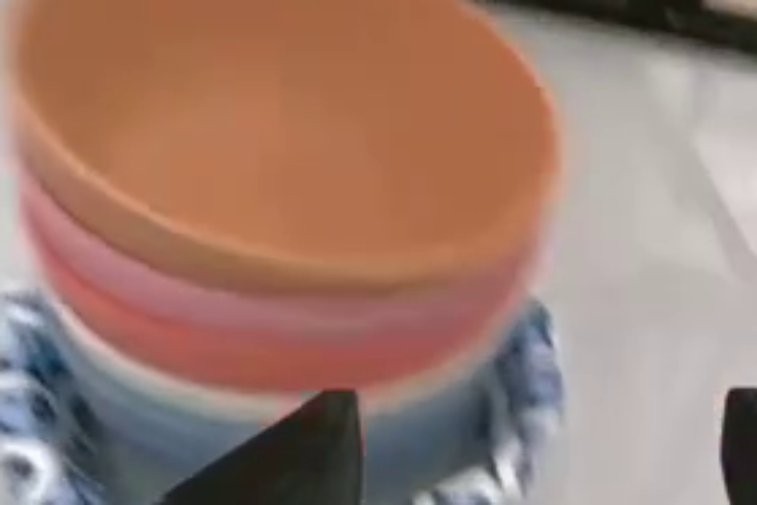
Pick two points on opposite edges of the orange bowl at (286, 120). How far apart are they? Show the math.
True size ≈ 14.8 cm
Edges: (12, 103), (549, 103)
Apparent size = 549 - 12 = 537 px
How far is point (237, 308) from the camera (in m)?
0.20
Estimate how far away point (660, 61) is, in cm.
67.7
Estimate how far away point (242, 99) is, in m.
0.27
